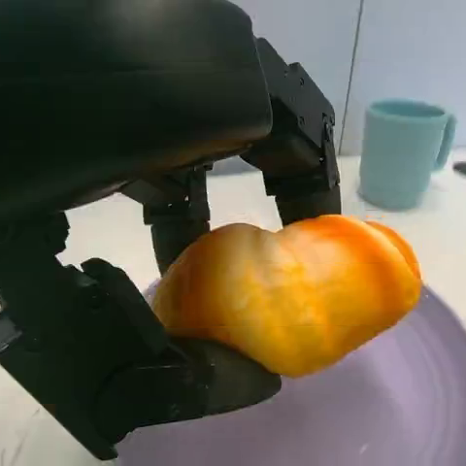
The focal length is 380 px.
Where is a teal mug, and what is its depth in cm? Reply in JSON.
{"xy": [404, 149], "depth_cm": 33.3}
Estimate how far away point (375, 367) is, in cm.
21.9
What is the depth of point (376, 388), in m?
0.207
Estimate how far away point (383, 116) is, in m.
0.323
